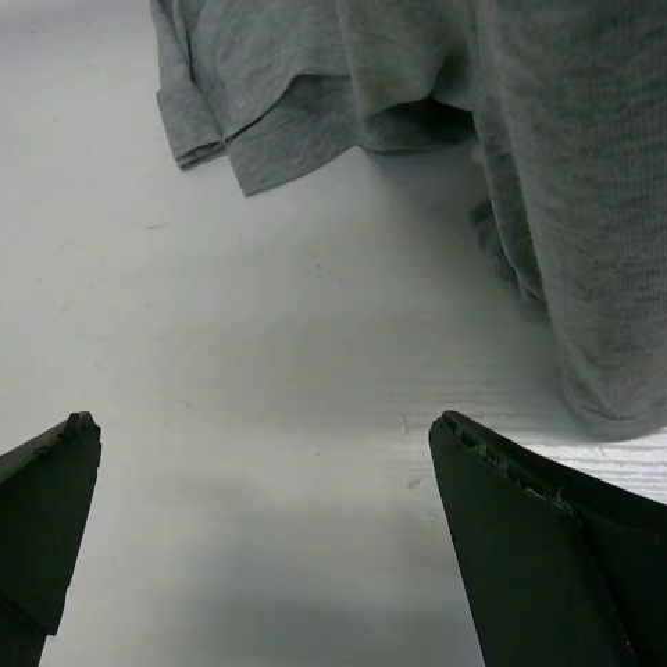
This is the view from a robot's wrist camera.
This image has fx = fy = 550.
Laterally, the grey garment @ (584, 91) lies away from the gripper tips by 0.039m to the right.
